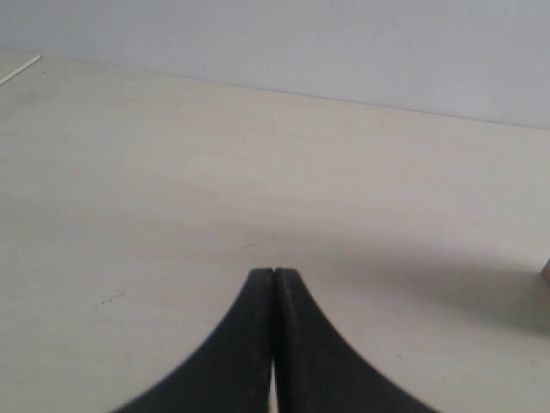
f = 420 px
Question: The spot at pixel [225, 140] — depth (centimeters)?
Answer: 53.0

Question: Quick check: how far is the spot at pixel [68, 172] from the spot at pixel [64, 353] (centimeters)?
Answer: 21.4

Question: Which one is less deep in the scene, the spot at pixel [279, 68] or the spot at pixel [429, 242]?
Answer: spot at pixel [429, 242]

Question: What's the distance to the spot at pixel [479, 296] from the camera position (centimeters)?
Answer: 36.9

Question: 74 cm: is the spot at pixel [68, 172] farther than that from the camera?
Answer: no

